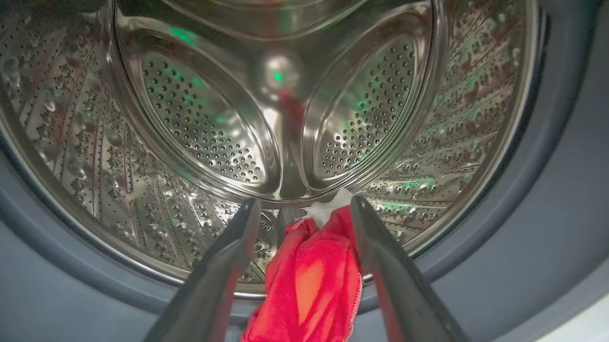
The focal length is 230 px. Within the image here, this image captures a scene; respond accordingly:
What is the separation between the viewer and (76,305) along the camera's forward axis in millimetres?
139

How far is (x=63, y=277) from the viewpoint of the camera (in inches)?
5.57

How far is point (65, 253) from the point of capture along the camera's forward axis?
0.493ft

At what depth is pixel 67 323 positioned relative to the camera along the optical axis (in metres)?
0.128

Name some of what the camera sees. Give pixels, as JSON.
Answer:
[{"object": "drum", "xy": [204, 119]}]

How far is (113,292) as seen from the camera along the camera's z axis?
0.163 m

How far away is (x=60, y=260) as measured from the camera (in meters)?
0.145

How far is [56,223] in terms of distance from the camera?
0.154 meters
